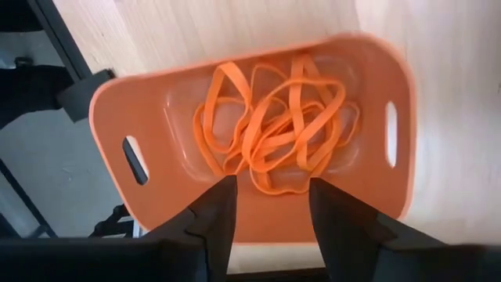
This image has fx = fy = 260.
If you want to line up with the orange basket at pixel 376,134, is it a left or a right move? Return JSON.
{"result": "right"}
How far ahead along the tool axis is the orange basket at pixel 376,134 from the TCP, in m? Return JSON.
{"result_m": 0.04}
